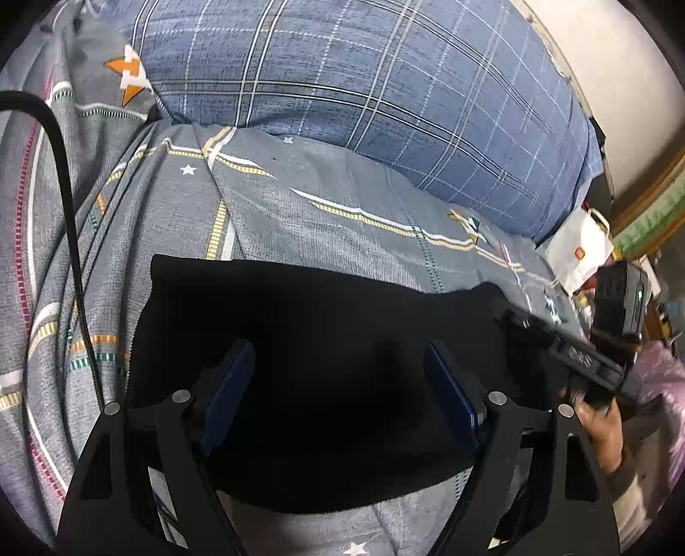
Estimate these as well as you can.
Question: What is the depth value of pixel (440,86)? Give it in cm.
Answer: 29.1 cm

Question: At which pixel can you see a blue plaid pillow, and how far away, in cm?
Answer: (364,94), 28.0 cm

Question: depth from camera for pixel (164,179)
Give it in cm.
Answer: 18.0 cm

